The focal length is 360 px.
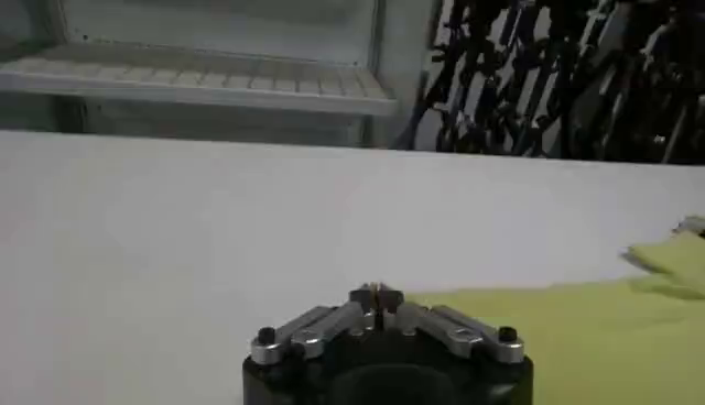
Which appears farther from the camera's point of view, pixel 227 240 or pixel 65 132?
pixel 65 132

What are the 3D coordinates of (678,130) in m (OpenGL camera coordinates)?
(1.079, 0.256, -1.200)

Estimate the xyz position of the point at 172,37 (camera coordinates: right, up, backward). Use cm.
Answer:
(-54.9, 51.3, -109.2)

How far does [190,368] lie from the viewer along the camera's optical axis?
0.635 ft

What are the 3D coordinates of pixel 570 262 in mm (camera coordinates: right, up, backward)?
(192, -49, -321)

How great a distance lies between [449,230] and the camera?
1.118 ft

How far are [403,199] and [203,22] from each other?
1026 millimetres

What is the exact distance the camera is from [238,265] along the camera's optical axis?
26.5 centimetres

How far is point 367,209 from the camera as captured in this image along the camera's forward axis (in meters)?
0.355

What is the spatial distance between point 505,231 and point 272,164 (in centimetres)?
25.5

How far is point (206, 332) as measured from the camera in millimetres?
214

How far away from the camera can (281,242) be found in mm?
295

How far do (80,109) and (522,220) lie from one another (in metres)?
1.290

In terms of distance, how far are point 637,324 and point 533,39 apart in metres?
0.999

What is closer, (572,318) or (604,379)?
(604,379)

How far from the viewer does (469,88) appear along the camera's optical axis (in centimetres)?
102.3

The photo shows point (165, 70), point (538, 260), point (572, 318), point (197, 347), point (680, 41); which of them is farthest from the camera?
point (680, 41)

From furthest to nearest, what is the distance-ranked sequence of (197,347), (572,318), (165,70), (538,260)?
1. (165,70)
2. (538,260)
3. (572,318)
4. (197,347)

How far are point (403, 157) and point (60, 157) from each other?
37.7 centimetres

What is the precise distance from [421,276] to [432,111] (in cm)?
103.7

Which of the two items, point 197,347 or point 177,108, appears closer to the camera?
point 197,347

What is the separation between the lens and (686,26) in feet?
3.386

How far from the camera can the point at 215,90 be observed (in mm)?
827
